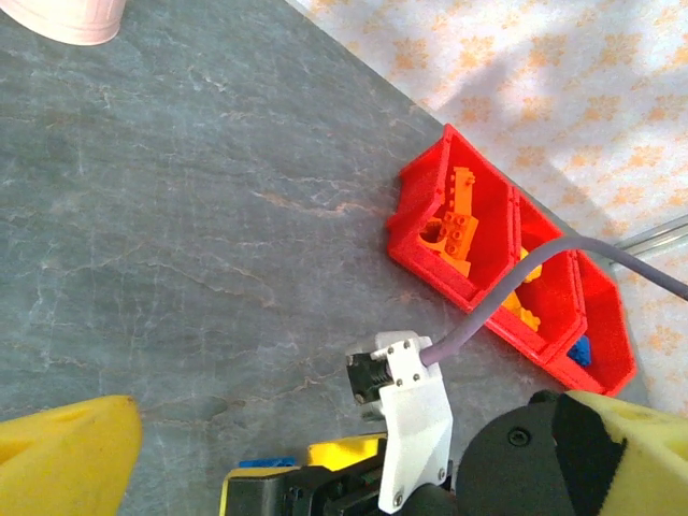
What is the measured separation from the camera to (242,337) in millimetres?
312

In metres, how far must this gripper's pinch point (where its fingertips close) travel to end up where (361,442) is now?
0.187

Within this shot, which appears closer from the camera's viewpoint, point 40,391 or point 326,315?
point 40,391

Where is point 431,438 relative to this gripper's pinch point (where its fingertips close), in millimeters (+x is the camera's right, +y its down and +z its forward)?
(43, 50, 105)

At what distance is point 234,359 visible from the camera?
30.1 cm

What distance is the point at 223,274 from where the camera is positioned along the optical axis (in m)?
0.324

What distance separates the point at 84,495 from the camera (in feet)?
0.250

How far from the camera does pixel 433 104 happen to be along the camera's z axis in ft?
2.182

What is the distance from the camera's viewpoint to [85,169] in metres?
0.292

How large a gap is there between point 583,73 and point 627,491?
2.253 feet

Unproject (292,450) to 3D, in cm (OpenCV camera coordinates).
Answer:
(-3.3, 13.6, 29.9)

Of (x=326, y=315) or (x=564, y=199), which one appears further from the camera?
(x=564, y=199)

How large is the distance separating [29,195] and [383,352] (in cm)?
24.1

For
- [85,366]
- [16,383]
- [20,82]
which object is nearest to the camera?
[16,383]

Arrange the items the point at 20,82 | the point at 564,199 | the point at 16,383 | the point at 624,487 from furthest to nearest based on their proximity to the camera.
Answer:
the point at 564,199, the point at 20,82, the point at 16,383, the point at 624,487

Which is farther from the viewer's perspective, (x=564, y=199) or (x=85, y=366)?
(x=564, y=199)

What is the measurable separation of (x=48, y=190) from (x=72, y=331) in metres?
0.096

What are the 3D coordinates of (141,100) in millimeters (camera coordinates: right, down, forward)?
(-162, -130, 344)

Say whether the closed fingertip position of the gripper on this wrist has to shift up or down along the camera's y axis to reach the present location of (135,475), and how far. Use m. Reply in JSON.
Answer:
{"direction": "down", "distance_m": 0.088}

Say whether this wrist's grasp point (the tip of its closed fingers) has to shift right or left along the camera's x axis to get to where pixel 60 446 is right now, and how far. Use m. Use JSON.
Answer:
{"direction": "left", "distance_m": 0.048}

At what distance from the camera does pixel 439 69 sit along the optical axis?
621 millimetres

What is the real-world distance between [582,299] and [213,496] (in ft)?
1.486

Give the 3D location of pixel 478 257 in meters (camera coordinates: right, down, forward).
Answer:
(0.159, -0.002, 0.481)

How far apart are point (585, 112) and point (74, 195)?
2.297 ft

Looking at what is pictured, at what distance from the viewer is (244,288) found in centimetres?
33.0

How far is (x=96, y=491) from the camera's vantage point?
0.262ft

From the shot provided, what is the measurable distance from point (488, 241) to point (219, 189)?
303 millimetres
